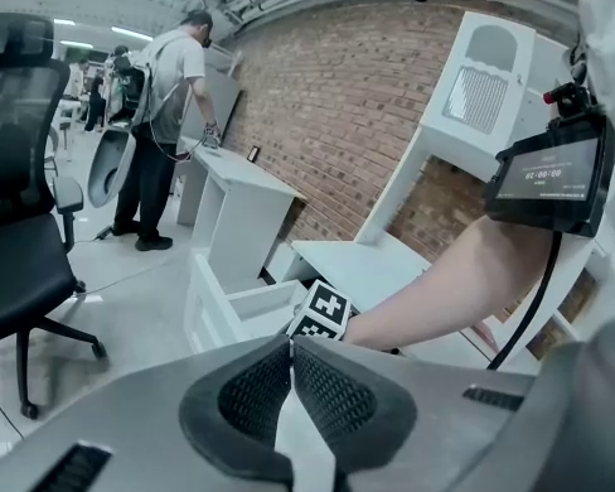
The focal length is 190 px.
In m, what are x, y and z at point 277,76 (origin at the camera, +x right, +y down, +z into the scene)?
(-0.248, -1.598, 1.418)

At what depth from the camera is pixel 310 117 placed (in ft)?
4.027

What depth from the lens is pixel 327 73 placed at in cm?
111.6

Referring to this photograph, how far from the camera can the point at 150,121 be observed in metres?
0.722

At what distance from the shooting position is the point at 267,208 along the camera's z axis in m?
1.100

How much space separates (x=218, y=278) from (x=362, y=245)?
3.036 feet

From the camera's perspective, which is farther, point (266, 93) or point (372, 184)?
point (266, 93)

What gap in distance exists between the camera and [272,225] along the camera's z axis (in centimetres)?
121.4

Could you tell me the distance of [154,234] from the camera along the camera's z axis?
1.133 metres

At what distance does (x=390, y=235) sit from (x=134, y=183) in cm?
158.0

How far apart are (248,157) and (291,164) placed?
22.26 inches

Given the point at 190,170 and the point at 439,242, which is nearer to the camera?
the point at 439,242

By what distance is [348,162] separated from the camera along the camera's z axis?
3.544ft

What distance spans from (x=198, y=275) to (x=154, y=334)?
0.803m

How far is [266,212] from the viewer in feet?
3.644

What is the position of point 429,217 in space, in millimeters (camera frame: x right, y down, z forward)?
(579, -132, 829)

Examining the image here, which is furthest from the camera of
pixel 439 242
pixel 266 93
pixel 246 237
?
pixel 266 93

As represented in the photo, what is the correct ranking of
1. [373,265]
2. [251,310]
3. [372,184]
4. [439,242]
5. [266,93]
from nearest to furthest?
[251,310] < [373,265] < [439,242] < [372,184] < [266,93]

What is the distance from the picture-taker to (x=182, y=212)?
148.7cm

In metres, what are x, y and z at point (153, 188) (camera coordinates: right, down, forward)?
(-0.954, -0.360, 0.941)

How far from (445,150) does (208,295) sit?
925 mm

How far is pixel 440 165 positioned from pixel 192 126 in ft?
7.367

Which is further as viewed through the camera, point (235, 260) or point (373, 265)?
point (235, 260)
